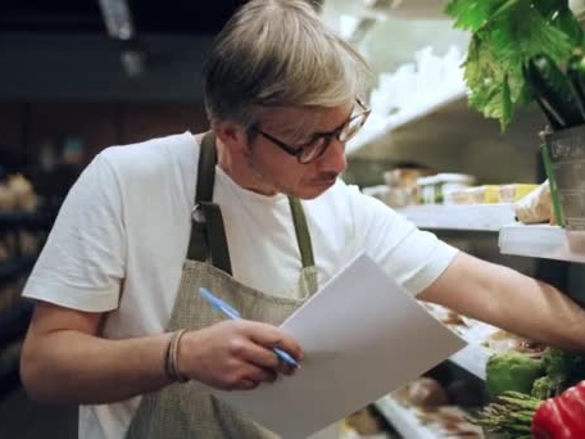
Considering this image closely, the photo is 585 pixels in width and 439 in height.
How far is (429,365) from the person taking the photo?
1335mm

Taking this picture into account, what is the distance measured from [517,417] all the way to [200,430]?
58 cm

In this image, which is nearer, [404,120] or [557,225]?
[557,225]

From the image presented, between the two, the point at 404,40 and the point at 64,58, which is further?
the point at 64,58

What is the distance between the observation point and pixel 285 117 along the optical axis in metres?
1.41

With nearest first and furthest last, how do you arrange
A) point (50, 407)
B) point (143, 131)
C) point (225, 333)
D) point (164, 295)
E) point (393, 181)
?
point (225, 333), point (164, 295), point (393, 181), point (50, 407), point (143, 131)

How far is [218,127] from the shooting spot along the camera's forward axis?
1.50 metres

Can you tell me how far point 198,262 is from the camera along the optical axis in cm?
150

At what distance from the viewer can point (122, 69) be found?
378 inches

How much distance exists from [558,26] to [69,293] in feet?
2.93

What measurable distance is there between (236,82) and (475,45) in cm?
41

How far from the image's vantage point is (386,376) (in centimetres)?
134

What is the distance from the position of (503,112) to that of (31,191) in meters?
7.68

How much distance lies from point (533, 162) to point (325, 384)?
3.14 feet

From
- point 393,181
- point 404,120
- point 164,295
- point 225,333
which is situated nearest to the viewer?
point 225,333

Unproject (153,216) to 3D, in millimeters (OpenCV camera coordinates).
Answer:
(-255, -6, 1491)

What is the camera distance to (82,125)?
9.44 m

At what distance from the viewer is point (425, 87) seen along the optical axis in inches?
89.1

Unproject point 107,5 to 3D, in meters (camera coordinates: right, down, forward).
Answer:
(-1.51, -1.74, 6.65)

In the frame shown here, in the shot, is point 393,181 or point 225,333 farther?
point 393,181

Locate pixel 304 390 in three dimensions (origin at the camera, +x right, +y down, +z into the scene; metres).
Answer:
(0.02, 0.28, 1.33)

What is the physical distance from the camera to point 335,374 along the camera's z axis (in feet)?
4.27

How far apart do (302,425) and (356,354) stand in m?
0.21
